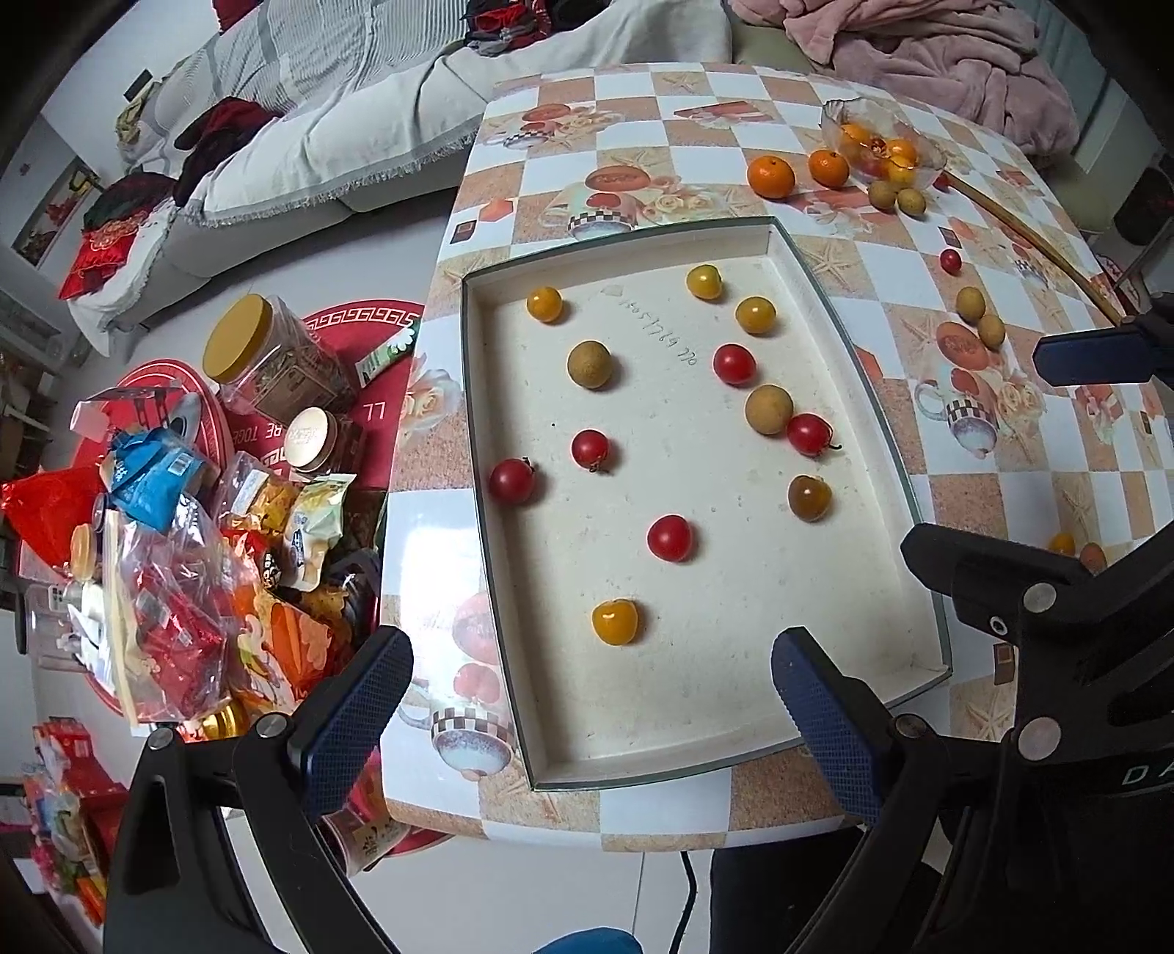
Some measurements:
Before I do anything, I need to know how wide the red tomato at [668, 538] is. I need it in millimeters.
roughly 24 mm
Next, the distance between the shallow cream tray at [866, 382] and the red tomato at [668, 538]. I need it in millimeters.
That's roughly 134 mm.
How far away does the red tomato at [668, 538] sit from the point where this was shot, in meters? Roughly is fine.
Roughly 0.21 m.
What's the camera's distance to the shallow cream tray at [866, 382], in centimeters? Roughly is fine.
It's roughly 20 cm from the lens.
